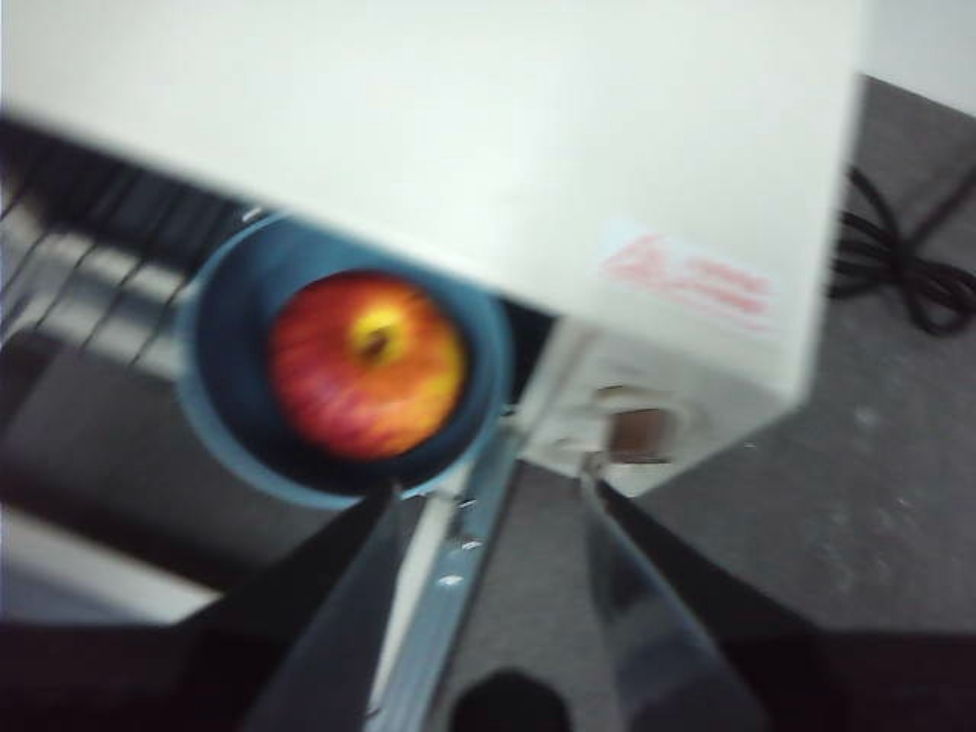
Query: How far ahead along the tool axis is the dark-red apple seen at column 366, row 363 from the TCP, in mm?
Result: 111 millimetres.
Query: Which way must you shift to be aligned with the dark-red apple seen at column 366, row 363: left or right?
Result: Left.
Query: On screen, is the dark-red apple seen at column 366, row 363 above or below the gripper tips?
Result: Above.
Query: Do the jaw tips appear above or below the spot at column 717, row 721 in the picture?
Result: Above.
